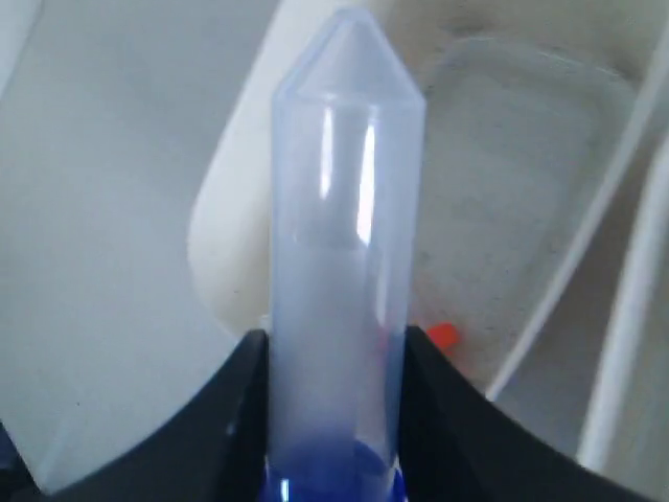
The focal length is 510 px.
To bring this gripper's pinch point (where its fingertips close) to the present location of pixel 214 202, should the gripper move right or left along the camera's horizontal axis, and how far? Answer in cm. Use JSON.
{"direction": "left", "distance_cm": 6.8}

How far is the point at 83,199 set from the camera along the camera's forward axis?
58.3 centimetres

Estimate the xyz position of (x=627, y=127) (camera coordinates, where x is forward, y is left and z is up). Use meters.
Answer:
(0.316, -0.179, 0.062)

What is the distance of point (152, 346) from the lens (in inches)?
19.16

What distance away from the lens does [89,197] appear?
577 mm

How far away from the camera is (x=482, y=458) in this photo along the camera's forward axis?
0.068 meters

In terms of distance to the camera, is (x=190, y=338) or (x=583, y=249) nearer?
(x=583, y=249)

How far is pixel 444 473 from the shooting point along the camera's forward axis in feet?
0.211

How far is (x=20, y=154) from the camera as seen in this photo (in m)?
0.669

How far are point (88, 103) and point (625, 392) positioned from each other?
601 millimetres

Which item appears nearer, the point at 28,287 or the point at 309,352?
the point at 309,352

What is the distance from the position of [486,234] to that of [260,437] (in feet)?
0.965

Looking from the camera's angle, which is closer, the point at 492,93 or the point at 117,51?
the point at 492,93

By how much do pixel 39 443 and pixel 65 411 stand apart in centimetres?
5.2

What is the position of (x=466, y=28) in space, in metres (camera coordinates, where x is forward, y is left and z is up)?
(0.372, -0.096, 0.144)

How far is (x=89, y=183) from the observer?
58.1 centimetres

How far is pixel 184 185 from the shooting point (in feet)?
1.651

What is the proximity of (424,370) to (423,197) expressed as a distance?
0.954 feet

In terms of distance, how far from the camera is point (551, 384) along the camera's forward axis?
0.313 m

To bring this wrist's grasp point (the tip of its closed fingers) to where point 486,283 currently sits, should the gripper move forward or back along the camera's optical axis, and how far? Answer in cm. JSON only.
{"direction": "forward", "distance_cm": 21.8}

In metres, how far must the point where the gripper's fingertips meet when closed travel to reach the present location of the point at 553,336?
0.241

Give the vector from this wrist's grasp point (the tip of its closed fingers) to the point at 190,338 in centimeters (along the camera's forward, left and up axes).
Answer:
(34.3, 12.7, -6.6)

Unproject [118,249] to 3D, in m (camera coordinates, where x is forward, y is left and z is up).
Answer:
(0.537, 0.222, -0.021)

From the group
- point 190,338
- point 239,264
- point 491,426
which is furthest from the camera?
point 190,338

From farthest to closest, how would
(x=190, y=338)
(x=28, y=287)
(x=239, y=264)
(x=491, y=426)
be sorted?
1. (x=28, y=287)
2. (x=190, y=338)
3. (x=239, y=264)
4. (x=491, y=426)

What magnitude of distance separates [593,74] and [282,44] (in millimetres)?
197

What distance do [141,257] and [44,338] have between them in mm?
168
